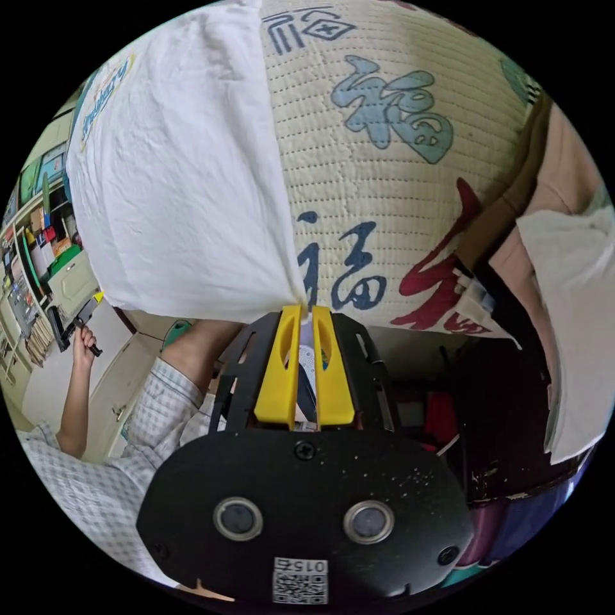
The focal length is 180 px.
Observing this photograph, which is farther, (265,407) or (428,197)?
(428,197)

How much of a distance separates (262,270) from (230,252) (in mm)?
52

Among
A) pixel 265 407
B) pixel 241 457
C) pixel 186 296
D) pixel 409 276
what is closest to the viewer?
pixel 241 457

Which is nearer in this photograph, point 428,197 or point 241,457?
point 241,457

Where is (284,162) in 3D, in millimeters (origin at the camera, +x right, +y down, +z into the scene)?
(-27, -163, 154)

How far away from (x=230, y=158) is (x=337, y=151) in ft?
0.381

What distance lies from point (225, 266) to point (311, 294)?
134 mm

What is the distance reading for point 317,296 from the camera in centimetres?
26.2

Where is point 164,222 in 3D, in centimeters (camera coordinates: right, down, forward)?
(-21.9, -13.9, 20.2)

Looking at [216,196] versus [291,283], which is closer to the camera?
[216,196]

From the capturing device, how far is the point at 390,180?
14.4 cm

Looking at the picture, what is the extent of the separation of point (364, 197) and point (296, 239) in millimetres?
96

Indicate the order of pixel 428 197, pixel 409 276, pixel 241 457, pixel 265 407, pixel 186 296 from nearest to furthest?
pixel 241 457, pixel 265 407, pixel 428 197, pixel 409 276, pixel 186 296

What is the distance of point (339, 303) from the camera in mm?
262

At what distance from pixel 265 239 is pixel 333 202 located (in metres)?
0.096

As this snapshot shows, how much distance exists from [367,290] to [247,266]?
0.169 m

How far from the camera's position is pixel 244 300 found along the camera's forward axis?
0.939ft

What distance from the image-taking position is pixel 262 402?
6.5 cm

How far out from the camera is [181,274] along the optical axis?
10.42 inches

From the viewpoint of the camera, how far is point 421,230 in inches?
6.59

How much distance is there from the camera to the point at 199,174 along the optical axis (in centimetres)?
15.6

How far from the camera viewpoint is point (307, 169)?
156 millimetres

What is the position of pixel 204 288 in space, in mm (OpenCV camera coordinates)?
(-179, -44, 278)
